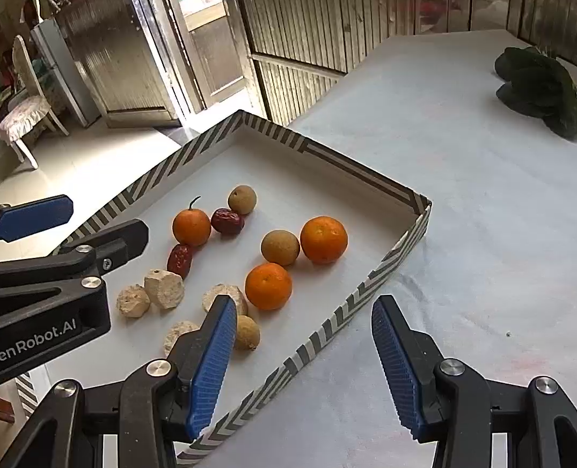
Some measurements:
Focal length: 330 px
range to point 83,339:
90 millimeters
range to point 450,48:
427 millimeters
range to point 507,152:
277 millimeters
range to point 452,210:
250 millimeters
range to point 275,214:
279 millimeters
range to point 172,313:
238 millimeters
